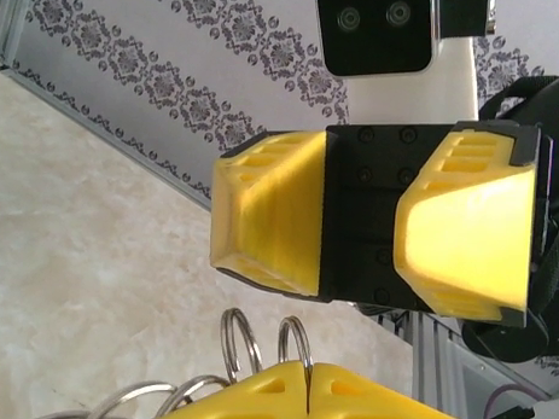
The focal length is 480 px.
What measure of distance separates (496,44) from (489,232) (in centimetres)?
53.1

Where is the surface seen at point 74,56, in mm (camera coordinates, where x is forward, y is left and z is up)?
(694, 293, 219)

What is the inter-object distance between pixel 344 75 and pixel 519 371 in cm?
72.6

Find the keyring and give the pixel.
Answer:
(243, 344)

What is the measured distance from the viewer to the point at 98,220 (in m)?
0.53

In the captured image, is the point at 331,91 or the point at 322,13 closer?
the point at 322,13

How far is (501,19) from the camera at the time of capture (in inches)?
21.01

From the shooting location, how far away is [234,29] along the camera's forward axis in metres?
0.62

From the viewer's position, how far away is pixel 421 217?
0.10 m

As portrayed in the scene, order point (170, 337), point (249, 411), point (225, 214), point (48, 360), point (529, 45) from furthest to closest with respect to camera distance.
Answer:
point (529, 45), point (170, 337), point (48, 360), point (225, 214), point (249, 411)

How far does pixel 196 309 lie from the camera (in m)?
0.51

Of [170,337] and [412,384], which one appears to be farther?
[412,384]

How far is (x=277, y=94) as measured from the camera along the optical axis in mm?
643

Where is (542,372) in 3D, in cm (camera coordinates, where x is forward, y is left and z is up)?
(71.7, -41.3, -25.6)

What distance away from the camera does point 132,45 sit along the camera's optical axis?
2.178ft

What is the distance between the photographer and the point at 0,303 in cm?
40.4

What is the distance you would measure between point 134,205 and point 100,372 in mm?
224

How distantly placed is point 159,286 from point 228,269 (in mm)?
384
